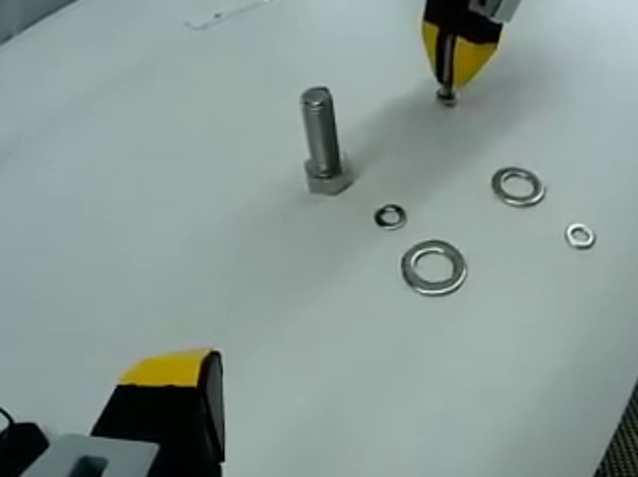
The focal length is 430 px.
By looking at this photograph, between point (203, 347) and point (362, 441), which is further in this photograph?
point (203, 347)

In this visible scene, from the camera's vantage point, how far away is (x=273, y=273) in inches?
9.45

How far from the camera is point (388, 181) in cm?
27.3

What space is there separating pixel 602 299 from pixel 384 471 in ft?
0.477

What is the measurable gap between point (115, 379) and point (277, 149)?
19.6 cm

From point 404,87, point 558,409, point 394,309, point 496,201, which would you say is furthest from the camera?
point 404,87

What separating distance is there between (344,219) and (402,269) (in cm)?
5.1

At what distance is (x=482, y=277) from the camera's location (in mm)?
216

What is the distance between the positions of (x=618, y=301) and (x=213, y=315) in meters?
0.221

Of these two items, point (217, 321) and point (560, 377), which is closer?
point (560, 377)

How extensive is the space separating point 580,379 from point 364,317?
0.112 meters

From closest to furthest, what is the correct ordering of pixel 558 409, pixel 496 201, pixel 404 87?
pixel 558 409
pixel 496 201
pixel 404 87

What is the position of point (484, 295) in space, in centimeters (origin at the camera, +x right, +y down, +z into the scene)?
(8.5, 3.2, 20.9)

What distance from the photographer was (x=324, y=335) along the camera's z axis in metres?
0.211

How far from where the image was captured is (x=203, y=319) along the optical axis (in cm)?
22.7

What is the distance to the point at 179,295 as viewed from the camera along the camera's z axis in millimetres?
240

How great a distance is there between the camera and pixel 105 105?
1.334 ft

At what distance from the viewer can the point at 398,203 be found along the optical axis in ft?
0.849

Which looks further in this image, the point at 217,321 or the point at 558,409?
the point at 217,321

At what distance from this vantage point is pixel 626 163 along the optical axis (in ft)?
0.815

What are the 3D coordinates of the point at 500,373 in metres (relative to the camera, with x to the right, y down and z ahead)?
(0.081, 0.067, 0.181)

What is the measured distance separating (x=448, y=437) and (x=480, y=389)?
2.8 cm

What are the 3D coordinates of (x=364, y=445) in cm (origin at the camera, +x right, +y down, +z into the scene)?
(1.4, 9.2, 17.3)
